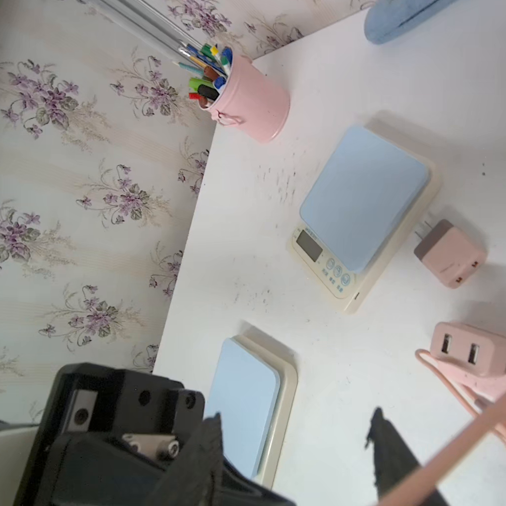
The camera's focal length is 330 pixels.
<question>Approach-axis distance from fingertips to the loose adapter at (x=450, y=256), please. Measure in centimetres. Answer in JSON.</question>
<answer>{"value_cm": 19.6}</answer>
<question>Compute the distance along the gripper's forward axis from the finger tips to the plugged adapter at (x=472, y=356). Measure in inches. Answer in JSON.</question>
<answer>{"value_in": 4.2}</answer>
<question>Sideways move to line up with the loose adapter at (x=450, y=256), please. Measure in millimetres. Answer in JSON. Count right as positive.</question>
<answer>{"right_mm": 136}</answer>
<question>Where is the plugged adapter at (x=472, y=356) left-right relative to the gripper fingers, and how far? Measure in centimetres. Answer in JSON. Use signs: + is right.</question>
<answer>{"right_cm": 11.8}</answer>
